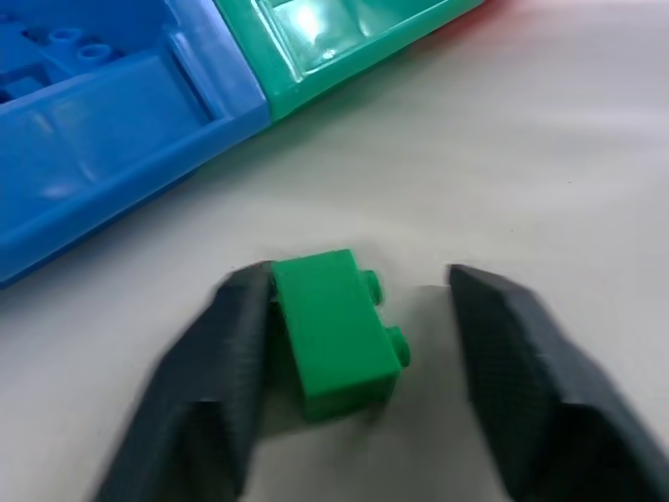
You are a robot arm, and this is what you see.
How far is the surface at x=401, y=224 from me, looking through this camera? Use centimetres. 12.1
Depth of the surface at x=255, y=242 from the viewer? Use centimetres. 11.5
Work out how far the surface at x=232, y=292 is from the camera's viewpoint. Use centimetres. 8.5
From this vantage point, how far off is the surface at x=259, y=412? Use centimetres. 8.7
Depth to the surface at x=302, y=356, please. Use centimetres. 8.2
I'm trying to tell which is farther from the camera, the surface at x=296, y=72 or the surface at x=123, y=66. surface at x=296, y=72
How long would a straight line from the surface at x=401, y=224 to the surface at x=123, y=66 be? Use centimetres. 8.1
